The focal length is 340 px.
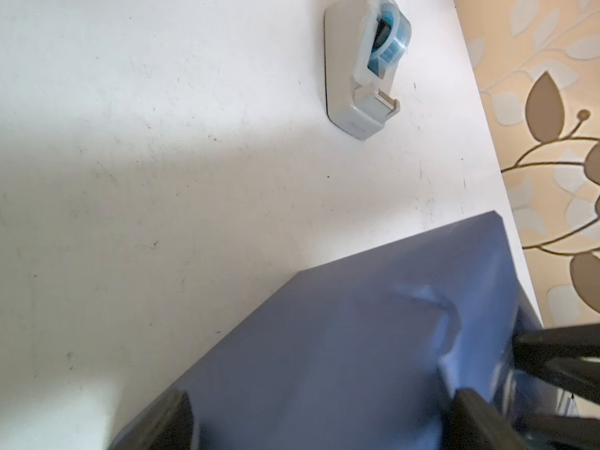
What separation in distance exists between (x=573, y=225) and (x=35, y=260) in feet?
2.306

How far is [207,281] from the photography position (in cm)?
18.6

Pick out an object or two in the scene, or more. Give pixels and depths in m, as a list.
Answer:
- grey-white tape dispenser [362,62]: 0.270 m

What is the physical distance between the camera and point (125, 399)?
154mm

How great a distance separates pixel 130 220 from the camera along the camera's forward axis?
0.550ft

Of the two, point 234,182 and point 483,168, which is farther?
point 483,168

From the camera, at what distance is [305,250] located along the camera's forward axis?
0.236 meters

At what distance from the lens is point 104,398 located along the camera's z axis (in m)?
0.150

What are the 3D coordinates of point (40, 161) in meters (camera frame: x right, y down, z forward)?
(-0.108, -0.025, 0.150)

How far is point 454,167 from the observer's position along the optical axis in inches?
17.15

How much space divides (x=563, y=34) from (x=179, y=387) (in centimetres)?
70.9

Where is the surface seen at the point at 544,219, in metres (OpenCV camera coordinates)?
(0.436, -0.010, 0.583)

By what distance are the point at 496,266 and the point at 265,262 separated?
129mm

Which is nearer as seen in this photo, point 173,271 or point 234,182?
point 173,271

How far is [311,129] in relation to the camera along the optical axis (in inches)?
10.37

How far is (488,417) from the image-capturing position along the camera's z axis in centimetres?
7.9

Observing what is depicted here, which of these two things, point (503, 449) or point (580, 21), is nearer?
point (503, 449)

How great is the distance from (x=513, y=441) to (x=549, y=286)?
66.4 centimetres
